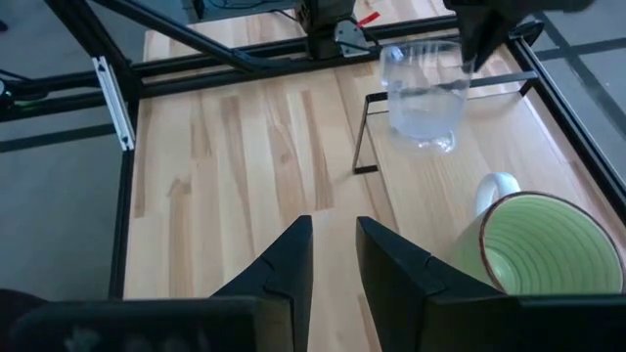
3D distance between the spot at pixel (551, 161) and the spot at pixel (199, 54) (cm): 61.1
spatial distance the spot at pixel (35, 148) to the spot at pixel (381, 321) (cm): 197.3
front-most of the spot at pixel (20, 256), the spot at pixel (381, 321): spot at pixel (381, 321)
